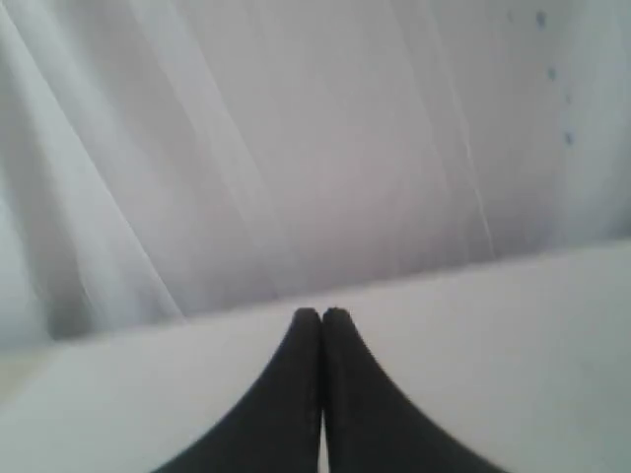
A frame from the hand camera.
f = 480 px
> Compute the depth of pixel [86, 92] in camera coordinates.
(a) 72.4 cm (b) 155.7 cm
(a)
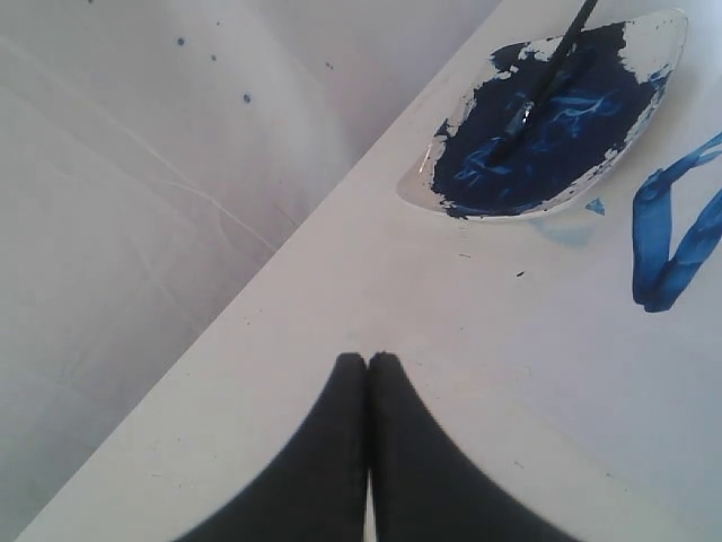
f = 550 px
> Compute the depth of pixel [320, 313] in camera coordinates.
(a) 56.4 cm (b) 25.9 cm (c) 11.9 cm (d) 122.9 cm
(a)
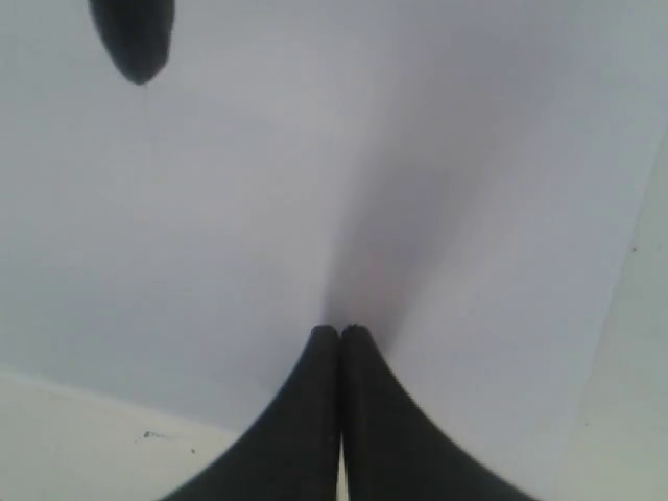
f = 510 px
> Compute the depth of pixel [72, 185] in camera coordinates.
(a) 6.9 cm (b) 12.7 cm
(b)
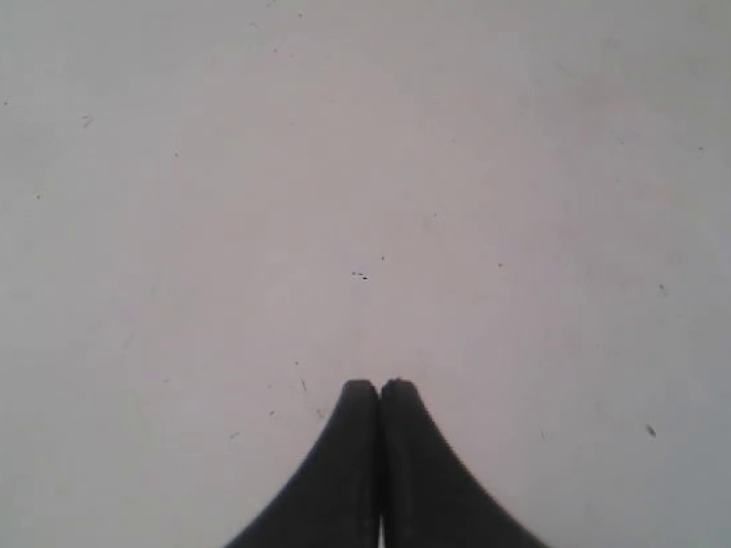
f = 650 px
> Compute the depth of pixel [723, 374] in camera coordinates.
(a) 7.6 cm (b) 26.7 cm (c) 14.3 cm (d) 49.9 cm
(b)
